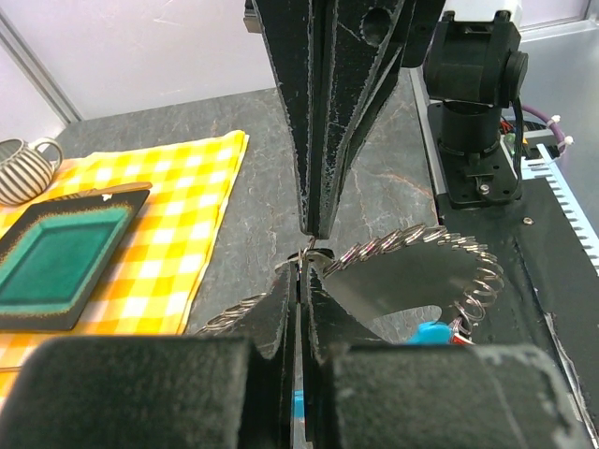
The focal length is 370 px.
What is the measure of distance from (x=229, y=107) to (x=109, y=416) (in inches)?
26.83

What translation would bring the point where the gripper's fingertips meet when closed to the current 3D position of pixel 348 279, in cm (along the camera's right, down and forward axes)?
(2.1, 0.5, 1.3)

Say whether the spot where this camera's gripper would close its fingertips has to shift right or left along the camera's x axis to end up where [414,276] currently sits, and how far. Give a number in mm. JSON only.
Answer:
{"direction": "right", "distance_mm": 54}

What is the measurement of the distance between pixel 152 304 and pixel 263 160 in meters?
0.247

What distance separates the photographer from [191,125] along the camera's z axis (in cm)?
64.4

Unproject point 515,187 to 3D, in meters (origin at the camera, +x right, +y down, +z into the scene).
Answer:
(0.215, -0.039, 0.373)

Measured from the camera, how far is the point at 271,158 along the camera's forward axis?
52.1 centimetres

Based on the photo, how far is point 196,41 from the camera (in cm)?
66.8

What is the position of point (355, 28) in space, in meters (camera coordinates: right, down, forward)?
(0.014, -0.055, 0.101)

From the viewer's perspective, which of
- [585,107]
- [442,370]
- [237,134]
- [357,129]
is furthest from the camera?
[237,134]

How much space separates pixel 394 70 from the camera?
0.152m

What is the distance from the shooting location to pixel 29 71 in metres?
0.724

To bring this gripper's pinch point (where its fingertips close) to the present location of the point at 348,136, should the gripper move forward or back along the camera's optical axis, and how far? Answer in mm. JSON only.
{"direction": "back", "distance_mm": 28}

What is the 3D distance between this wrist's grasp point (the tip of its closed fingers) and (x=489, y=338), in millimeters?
218

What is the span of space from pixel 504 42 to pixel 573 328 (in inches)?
9.60

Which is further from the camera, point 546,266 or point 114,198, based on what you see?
point 114,198

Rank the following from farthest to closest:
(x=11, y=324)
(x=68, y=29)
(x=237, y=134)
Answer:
(x=68, y=29) > (x=237, y=134) > (x=11, y=324)

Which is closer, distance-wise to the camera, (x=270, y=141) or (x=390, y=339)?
(x=390, y=339)

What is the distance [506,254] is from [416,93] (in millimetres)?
317

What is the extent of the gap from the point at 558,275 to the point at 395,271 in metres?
0.226

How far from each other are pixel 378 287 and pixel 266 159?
1.260ft

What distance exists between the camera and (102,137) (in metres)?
0.690

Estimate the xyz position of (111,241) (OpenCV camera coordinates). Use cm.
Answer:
(-23.9, 2.0, 45.1)

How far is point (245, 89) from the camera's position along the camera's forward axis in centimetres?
72.3

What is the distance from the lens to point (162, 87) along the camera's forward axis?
29.14 inches

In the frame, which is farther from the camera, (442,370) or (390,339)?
(390,339)

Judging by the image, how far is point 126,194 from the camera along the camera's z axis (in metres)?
0.499
